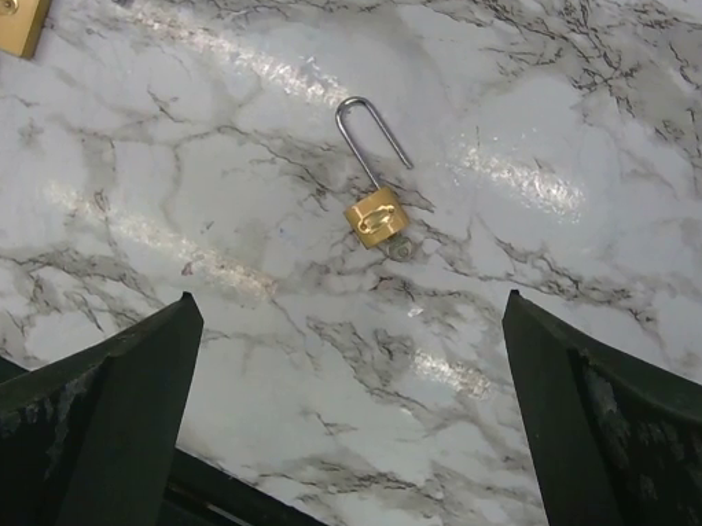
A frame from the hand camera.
The distance between the lens and the spot at column 81, row 333 is 0.35 m.
The distance between the lens and the spot at column 673, row 70 is 0.28 m.
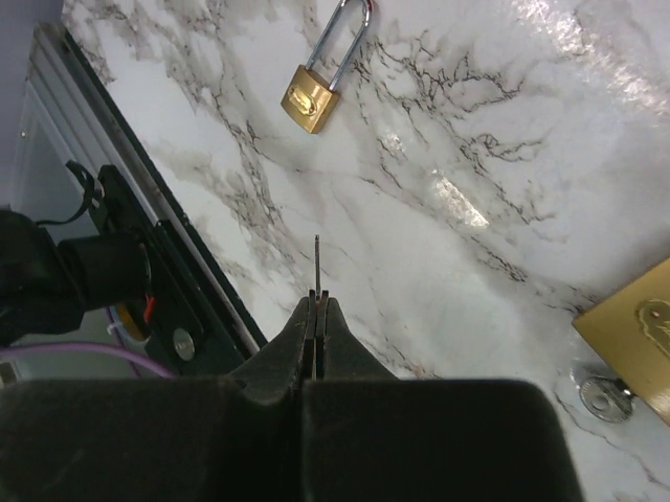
The distance between the lens and the spot at column 329, row 205 is 0.25 m.
The distance between the lens and the spot at column 439, row 33 is 0.19 m.
